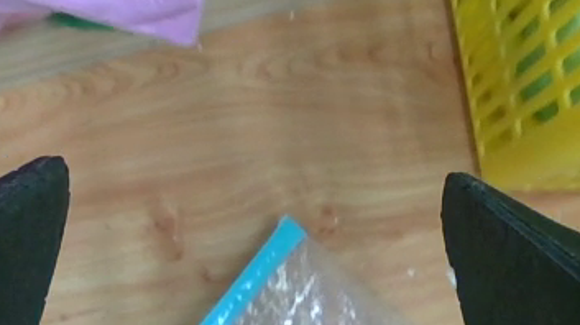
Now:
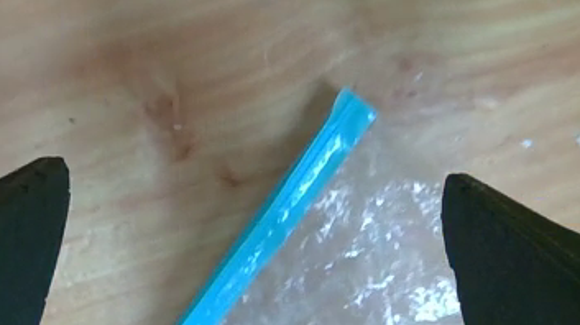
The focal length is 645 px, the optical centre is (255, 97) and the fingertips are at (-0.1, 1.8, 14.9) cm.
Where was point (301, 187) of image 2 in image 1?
[255, 275]
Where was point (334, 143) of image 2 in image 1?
[278, 248]
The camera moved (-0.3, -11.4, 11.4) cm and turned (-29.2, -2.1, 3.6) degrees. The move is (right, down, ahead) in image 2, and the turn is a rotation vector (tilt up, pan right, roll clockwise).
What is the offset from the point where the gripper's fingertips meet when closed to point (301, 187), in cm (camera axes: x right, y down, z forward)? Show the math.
Match in image 1: (255, 275)
Lens distortion: small
With the camera's turn undone = (255, 275) rotated by (29.2, 2.1, -3.6) degrees = (280, -62)
Shift in y = -62 - 187 = -249 px
Pixels from centre = -62 - 97 = -159 px
Depth = (focal length * move down - pixels from centre * move ahead) / shift = (645 * (-11.4) - (-159) * 11.4) / (-249) = (-7353 - (-1812.6)) / (-249) = -5540.4 / (-249) = 22.3 cm
Right of the camera = (x - centre x) * depth / focal length = (301 - 255) * 22.3 / 645 = 1.6 cm
Down from the camera = (y - centre y) * depth / focal length = (187 - 97) * 22.3 / 645 = 3.1 cm
Offset = (right, down, depth) - fingertips = (1.6, 3.1, 22.3) - (-0.1, 1.8, 14.9) = (1.7, 1.3, 7.4) cm
Between the fingers? no
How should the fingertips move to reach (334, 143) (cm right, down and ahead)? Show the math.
Match in image 1: (278, 248)
Lens distortion: small
With the camera's turn undone = (278, 248) rotated by (29.2, 2.1, -3.6) degrees = (302, -91)
Shift in y = -91 - 143 = -234 px
Pixels from centre = -91 - 97 = -188 px
Depth = (focal length * move down - pixels from centre * move ahead) / shift = (645 * (-11.4) - (-188) * 11.4) / (-234) = (-7353 - (-2143.2)) / (-234) = -5209.8 / (-234) = 22.3 cm
Right of the camera = (x - centre x) * depth / focal length = (334 - 255) * 22.3 / 645 = 2.7 cm
Down from the camera = (y - centre y) * depth / focal length = (143 - 97) * 22.3 / 645 = 1.6 cm
Offset = (right, down, depth) - fingertips = (2.7, 1.6, 22.3) - (-0.1, 1.8, 14.9) = (2.8, -0.2, 7.4) cm
Between the fingers? no
